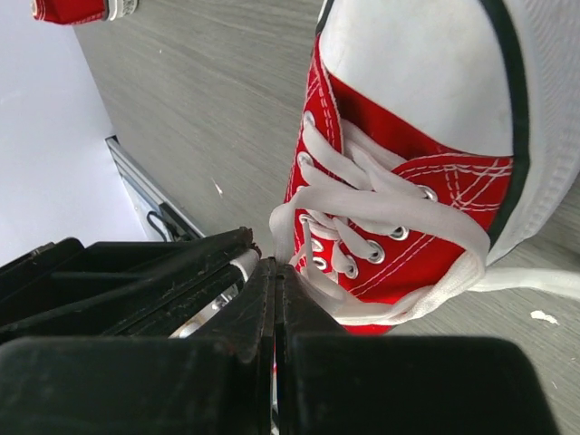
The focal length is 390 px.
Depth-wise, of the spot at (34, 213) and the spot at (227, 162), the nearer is the spot at (227, 162).
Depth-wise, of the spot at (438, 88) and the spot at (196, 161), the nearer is the spot at (438, 88).
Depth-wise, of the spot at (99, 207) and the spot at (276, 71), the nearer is the spot at (276, 71).
